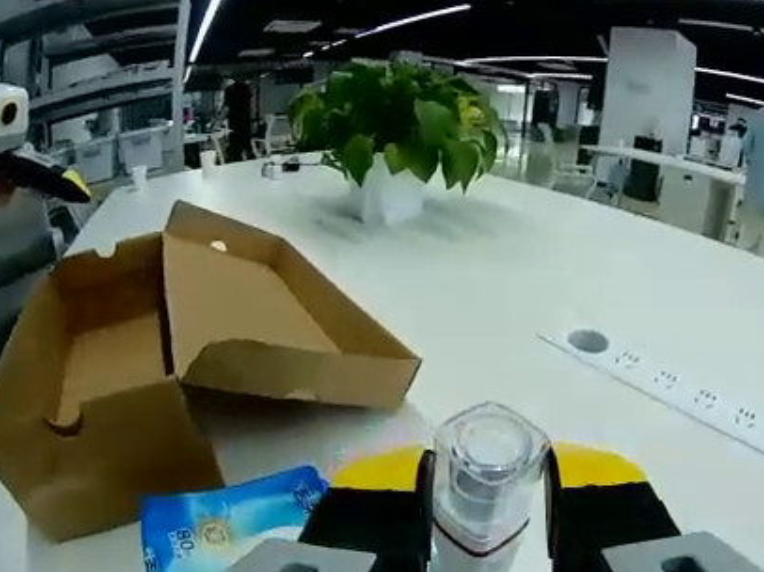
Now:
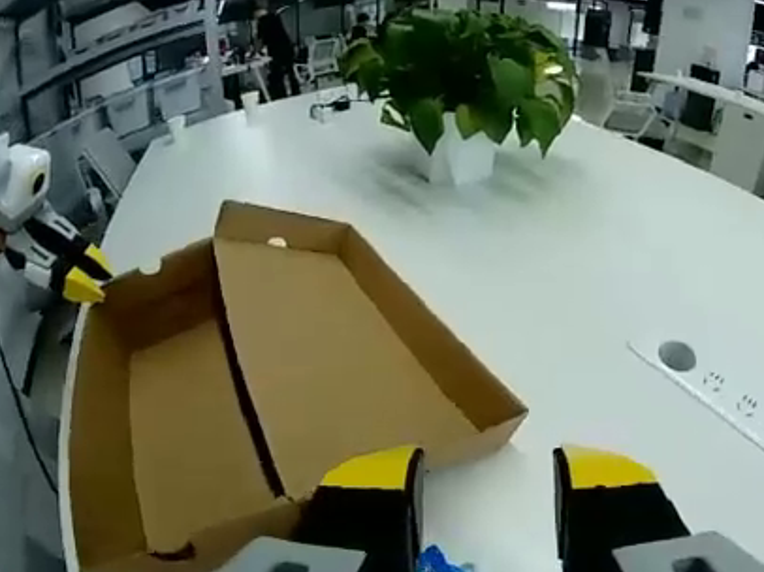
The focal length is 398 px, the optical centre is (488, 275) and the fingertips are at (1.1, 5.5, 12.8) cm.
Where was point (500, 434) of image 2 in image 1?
[394, 381]
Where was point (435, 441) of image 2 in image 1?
[335, 391]
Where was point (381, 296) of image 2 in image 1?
[304, 291]
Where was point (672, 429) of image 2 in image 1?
[582, 397]
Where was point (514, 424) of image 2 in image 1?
[409, 372]
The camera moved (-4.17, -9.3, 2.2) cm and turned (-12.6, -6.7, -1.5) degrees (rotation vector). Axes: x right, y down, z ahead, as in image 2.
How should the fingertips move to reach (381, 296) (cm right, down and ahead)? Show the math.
Same point in image 1: (304, 291)
Lens distortion: small
With the camera's turn undone = (304, 291) rotated by (12.6, 6.7, 1.5) degrees = (356, 200)
Shift in y = 200 - 296 = -96 px
Pixels from centre = 200 - 275 = -75 px
Depth = (focal length × move down - pixels from centre × move ahead) / shift = (398 × (-9.3) - (-75) × 2.2) / (-96) = (-3701.4 - (-165)) / (-96) = -3536.4 / (-96) = 36.8 cm
Right of the camera ≈ -10.2 cm
Down from the camera ≈ 2.0 cm
From the fingertips = (right, down, depth) - fingertips = (-10.2, 2.0, 36.8) - (1.1, 5.5, 12.8) = (-11.3, -3.5, 24.0) cm
Would the fingertips close on that exact spot? no
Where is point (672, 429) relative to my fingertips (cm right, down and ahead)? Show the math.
Same point in image 1: (582, 397)
Lens distortion: too large to triangulate
Depth by eye ≈ 28.3 cm
Right of the camera ≈ 15.1 cm
Down from the camera ≈ 12.7 cm
From the fingertips = (right, down, depth) - fingertips = (15.1, 12.7, 28.3) - (1.1, 5.5, 12.8) = (14.0, 7.2, 15.5) cm
Would the fingertips close on that exact spot? no
